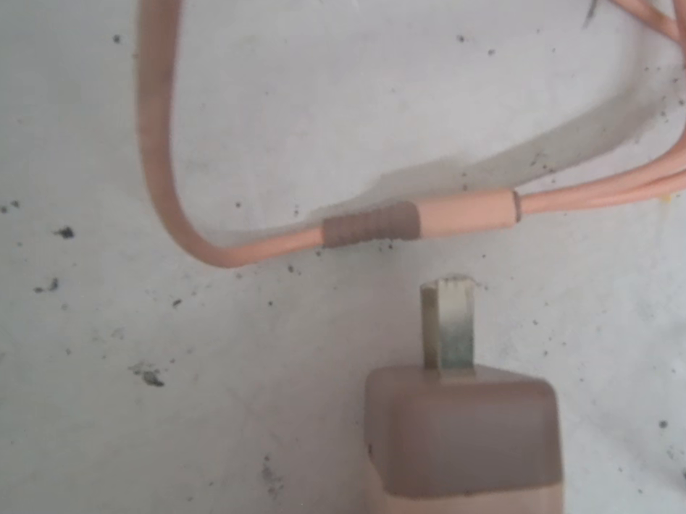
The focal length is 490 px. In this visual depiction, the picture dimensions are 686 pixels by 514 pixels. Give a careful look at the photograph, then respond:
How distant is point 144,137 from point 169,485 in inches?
2.59

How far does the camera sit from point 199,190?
4.35 inches

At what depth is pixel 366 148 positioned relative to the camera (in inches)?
4.47

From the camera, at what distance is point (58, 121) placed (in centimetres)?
11.2

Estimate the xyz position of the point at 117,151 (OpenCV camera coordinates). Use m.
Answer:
(-0.044, -0.019, 0.111)

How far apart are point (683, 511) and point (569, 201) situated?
7.7 centimetres

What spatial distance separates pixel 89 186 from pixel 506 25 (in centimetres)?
10.0

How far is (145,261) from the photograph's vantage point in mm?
108

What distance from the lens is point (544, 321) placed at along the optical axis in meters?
0.109

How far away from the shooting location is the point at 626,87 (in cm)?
11.9

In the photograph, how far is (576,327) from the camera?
10.9 centimetres

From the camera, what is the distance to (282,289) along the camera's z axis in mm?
108

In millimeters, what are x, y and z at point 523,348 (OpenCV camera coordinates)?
(42, 20, 107)

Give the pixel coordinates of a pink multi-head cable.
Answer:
(163,99)

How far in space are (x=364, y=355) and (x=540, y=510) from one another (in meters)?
0.051
